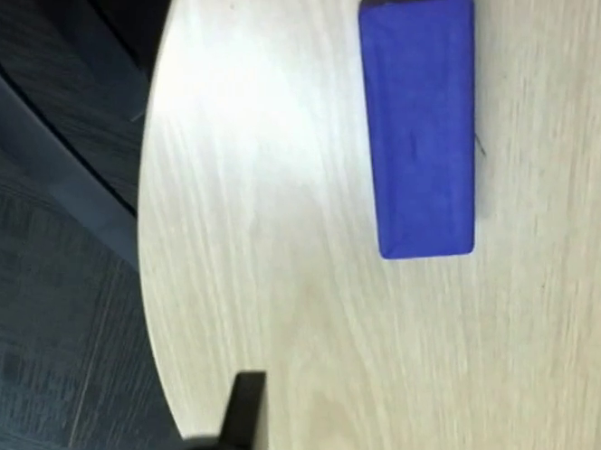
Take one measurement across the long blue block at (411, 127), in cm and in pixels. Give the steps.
Actual size ≈ 5.1 cm
Edges: (366, 128), (473, 127)
Apparent size = √((473 − 366)² + (128 − 127)²) = 107 px
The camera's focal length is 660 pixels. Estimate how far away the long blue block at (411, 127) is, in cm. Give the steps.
Distance from the camera = focal length × actual size / apparent size = 660 × 5.1 / 107 = 31.5 cm
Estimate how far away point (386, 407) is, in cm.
44.5
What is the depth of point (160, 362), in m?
0.432
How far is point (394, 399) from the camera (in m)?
0.441
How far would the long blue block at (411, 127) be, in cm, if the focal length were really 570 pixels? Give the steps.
Distance from the camera = focal length × actual size / apparent size = 570 × 5.1 / 107 = 27.2 cm
